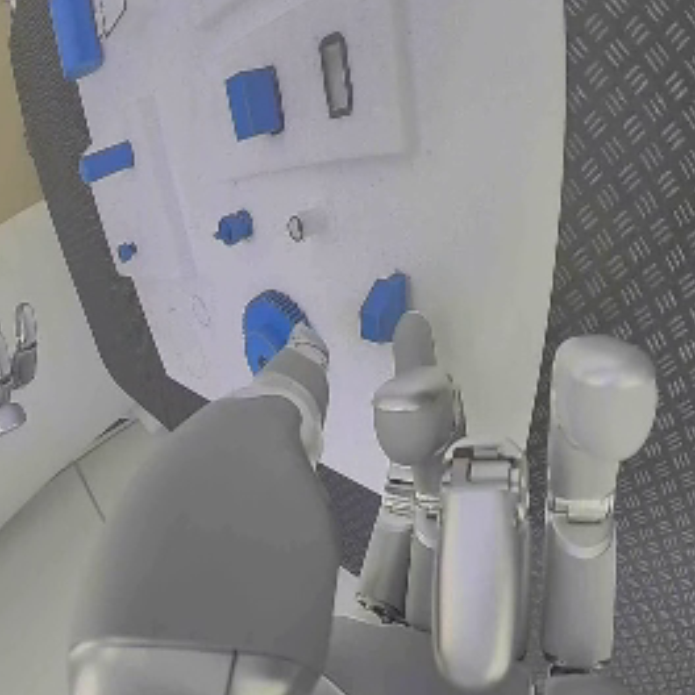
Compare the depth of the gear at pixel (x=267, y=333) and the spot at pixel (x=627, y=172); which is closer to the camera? The spot at pixel (x=627, y=172).
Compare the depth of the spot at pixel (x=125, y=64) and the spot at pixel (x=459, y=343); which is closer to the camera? The spot at pixel (x=459, y=343).
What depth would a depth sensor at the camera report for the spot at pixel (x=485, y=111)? 0.102 metres.
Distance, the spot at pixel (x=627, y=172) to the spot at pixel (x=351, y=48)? 0.095 metres.
